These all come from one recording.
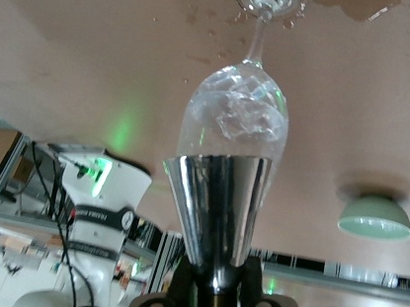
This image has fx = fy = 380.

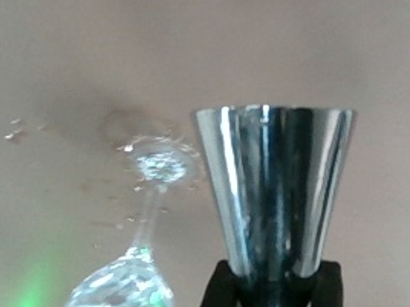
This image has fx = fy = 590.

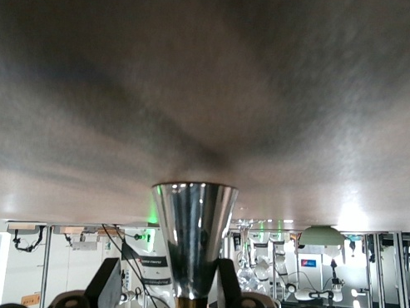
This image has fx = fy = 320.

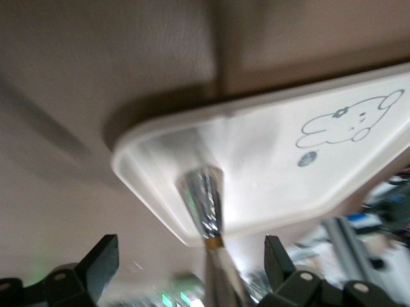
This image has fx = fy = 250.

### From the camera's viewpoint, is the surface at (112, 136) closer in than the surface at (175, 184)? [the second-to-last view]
yes

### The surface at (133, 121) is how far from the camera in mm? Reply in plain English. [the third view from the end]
It's about 469 millimeters away.

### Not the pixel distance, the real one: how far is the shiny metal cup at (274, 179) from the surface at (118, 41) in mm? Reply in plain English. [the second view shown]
Estimated: 292 millimeters.

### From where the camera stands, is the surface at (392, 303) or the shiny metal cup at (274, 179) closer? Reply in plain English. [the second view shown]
That's the shiny metal cup at (274, 179).

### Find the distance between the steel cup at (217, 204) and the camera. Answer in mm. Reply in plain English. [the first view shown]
133 millimeters from the camera.

